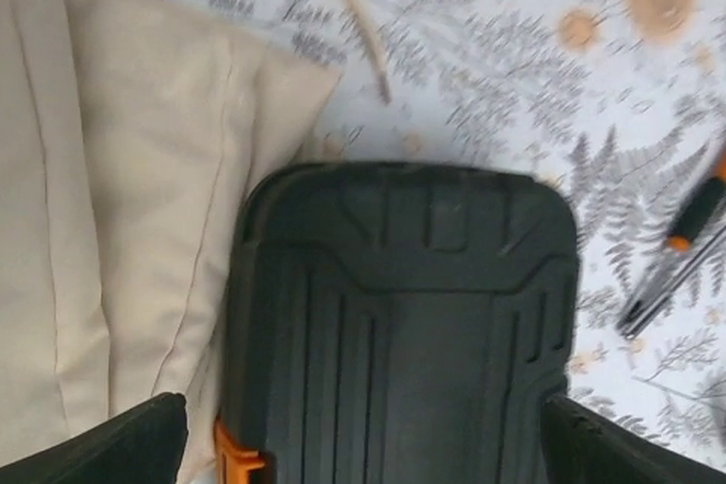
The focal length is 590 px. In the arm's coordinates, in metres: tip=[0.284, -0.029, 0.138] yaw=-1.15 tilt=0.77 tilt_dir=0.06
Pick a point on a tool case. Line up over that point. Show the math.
Tool case: at (403, 294)
Where the gripper would land: (307, 357)
Offset right in the image ≈ 0.036 m
Offset up in the image ≈ 0.021 m
Image right, in the arm's axes = (cos(yaw), sin(yaw)) = (cos(-1.15), sin(-1.15)) = (0.408, -0.913)
Image up, in the arm's axes = (-sin(yaw), cos(yaw)) = (0.913, 0.408)
Move = offset right × image right + offset up × image up = 0.036 × (0.408, -0.913) + 0.021 × (0.913, 0.408) = (0.034, -0.024) m
New position = tip + move = (0.284, -0.029) + (0.034, -0.024) = (0.318, -0.053) m
Length of the move = √(0.034² + (-0.024)²) = 0.042 m
Lined up before the move (within 0.02 m)? 0.042 ≥ 0.02, so no
